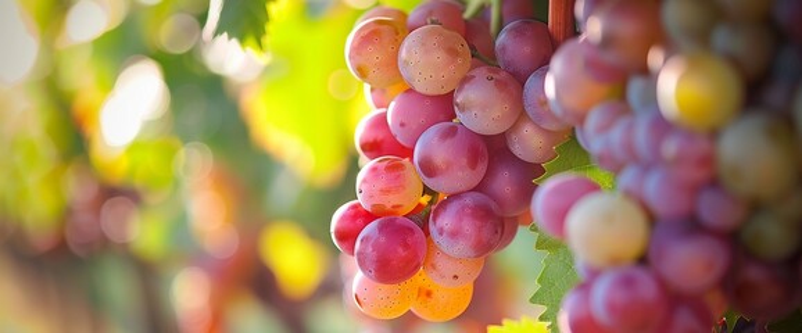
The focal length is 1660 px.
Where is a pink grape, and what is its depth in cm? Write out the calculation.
Position in the image: (450, 158)
Opposite edges: (416, 143), (484, 172)
Apparent span = sqrt((484 - 416)^2 + (172 - 143)^2) = 74 px
Actual span ≈ 1.9 cm
Distance = focal length * actual span / apparent span = 1660 * 1.9 / 74 = 42.6 cm
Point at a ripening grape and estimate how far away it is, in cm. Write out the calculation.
Position in the image: (758, 157)
Opposite edges: (749, 113), (766, 200)
Apparent span = sqrt((766 - 749)^2 + (200 - 113)^2) = 89 px
Actual span ≈ 1.7 cm
Distance = focal length * actual span / apparent span = 1660 * 1.7 / 89 = 31.7 cm
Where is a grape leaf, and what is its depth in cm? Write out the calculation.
Position in the image: (552, 275)
Opposite edges: (552, 239), (552, 322)
Apparent span = 322 - 239 = 83 px
Actual span ≈ 2.2 cm
Distance = focal length * actual span / apparent span = 1660 * 2.2 / 83 = 44.0 cm
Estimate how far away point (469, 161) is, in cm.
43.6
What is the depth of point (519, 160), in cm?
44.6
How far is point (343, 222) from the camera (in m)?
0.46
